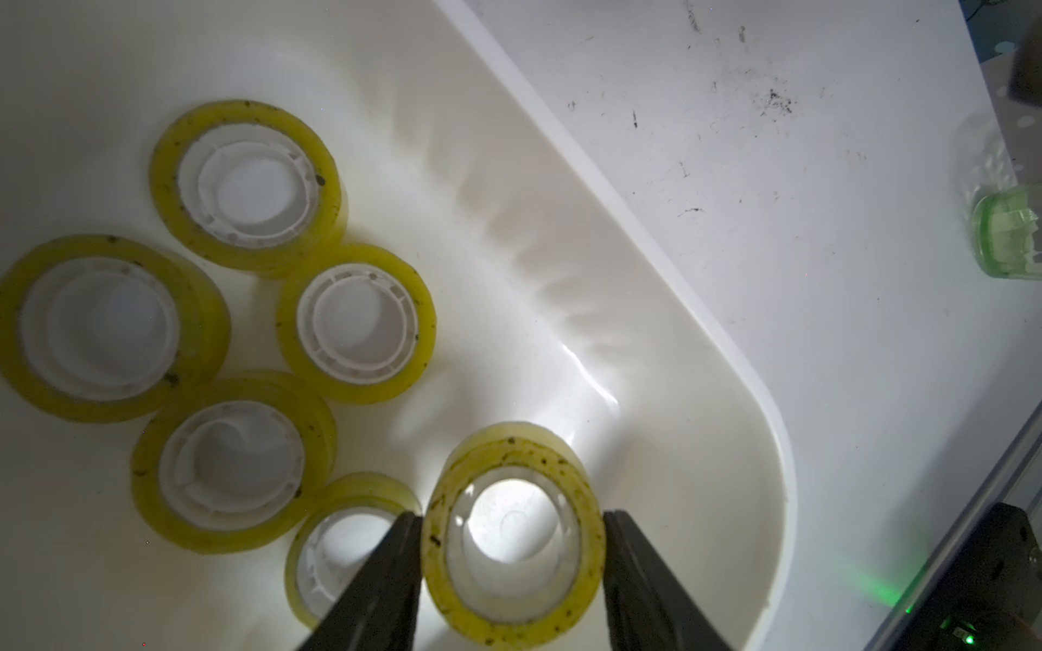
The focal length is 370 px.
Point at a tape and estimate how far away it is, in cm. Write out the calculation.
Position in the image: (512, 604)
Endpoints: (422, 535), (604, 535)
Size in pixels = 604 - 422 = 182 px
True size ≈ 4.2 cm
Depth = focal length · true size / size in pixels = 370 · 4.2 / 182 = 8.5 cm
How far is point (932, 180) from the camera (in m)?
0.232
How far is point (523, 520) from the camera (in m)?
0.149
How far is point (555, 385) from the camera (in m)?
0.153
